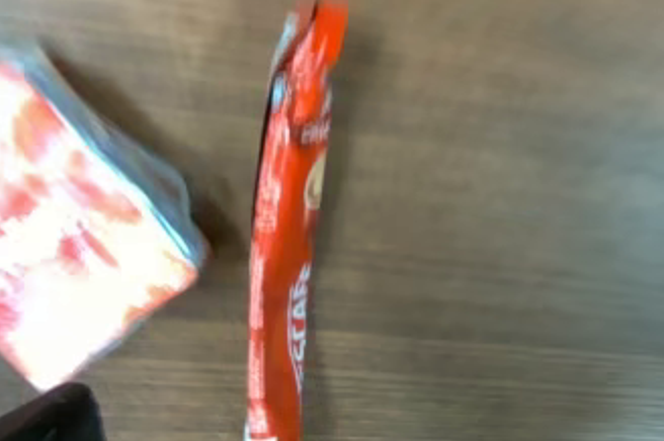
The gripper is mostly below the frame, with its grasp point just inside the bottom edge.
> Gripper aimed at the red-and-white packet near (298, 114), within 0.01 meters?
No.
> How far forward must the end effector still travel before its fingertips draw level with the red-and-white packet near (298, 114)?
0.089 meters.
